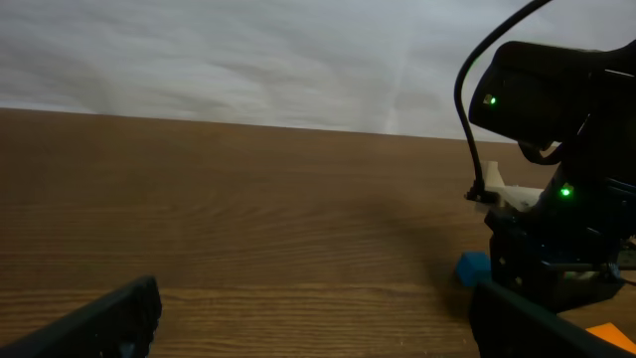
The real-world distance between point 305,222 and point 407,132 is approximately 38.1 cm.
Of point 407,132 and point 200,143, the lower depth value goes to point 200,143.
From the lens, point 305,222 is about 40.0 cm away.
